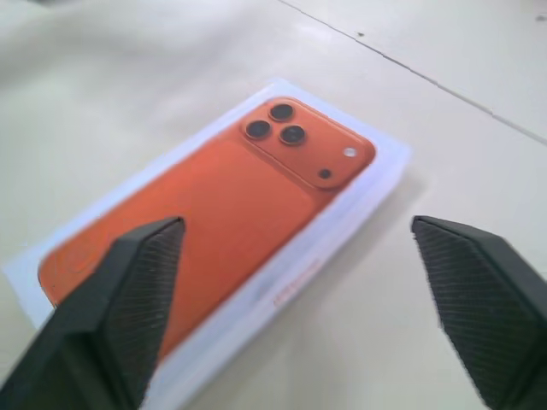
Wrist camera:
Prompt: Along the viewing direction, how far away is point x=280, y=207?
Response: 16.9 centimeters from the camera.

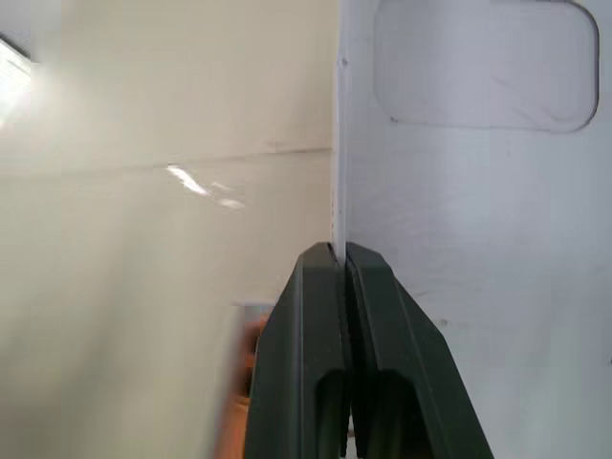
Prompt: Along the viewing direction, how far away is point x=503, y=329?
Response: 10.9 centimeters from the camera.

